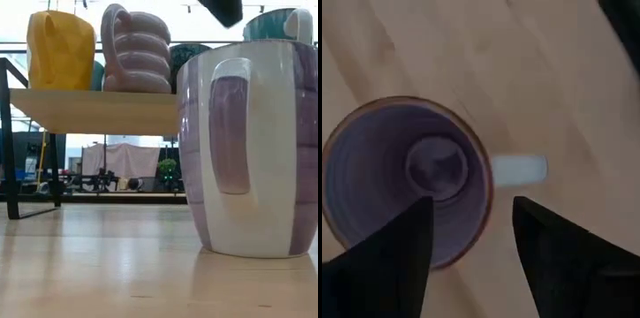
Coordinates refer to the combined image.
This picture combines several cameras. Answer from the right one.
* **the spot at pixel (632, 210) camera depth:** 23.3cm
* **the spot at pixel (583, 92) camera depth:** 22.7cm
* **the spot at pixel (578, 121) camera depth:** 22.8cm
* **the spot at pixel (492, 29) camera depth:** 22.5cm
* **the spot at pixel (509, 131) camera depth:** 23.0cm
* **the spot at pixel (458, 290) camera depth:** 24.0cm
